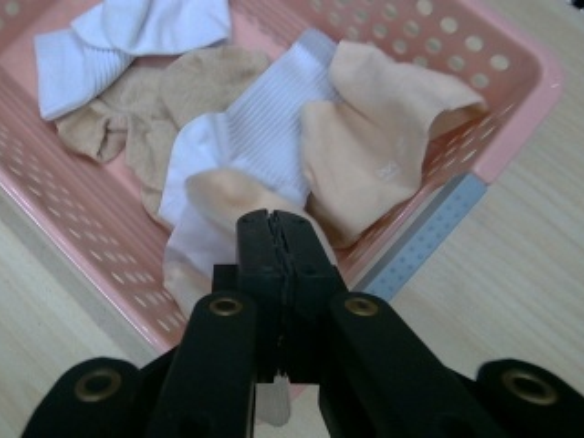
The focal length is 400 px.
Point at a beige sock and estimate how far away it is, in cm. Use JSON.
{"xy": [407, 103], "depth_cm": 19.1}
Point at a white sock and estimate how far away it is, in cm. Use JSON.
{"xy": [245, 139], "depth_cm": 23.2}
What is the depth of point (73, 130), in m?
0.26
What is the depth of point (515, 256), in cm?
24.0
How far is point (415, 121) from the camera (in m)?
0.19
